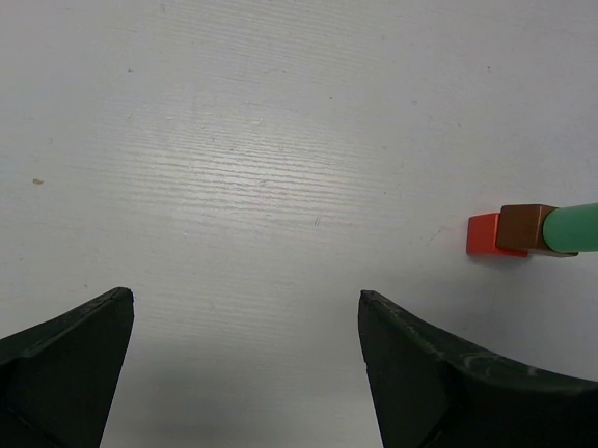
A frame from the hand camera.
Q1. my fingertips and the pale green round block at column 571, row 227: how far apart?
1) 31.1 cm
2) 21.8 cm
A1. 2) 21.8 cm

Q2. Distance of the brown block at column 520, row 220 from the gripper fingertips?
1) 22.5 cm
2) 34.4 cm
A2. 1) 22.5 cm

